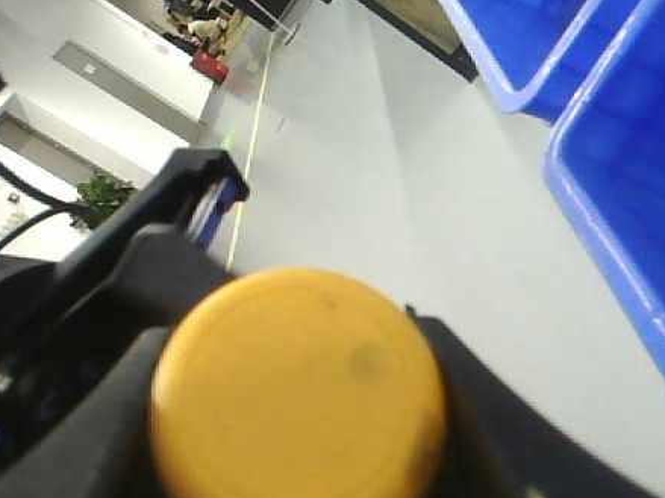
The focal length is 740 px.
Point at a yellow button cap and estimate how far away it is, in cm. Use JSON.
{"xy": [299, 410], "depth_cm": 8.9}
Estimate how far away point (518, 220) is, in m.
1.956
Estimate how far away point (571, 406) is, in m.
1.438
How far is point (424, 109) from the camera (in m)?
3.001
